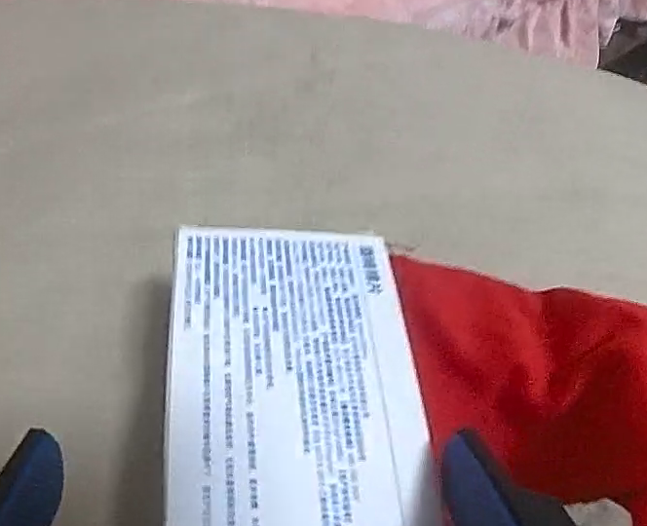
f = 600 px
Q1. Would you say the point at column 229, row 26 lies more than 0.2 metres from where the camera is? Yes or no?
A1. Yes.

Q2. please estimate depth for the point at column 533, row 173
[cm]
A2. 24.9 centimetres.

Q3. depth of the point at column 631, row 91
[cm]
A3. 33.6 centimetres.

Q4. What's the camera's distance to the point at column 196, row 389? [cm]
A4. 12.0 centimetres.

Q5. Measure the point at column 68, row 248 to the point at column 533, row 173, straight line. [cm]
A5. 19.0 centimetres.

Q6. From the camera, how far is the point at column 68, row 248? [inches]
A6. 7.2 inches.

